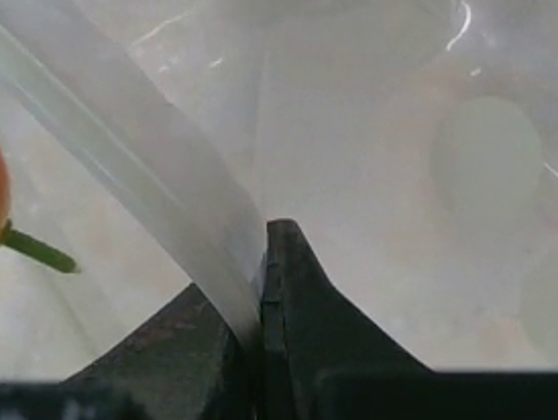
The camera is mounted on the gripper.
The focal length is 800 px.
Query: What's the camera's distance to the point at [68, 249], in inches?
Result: It's 14 in away.
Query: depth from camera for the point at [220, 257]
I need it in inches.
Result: It's 5 in away.
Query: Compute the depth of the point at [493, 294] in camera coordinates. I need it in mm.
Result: 294 mm or so.
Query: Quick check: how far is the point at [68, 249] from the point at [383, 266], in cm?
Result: ~14 cm
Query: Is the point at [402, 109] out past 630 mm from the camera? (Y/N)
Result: N
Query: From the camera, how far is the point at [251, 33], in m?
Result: Close to 0.30 m.
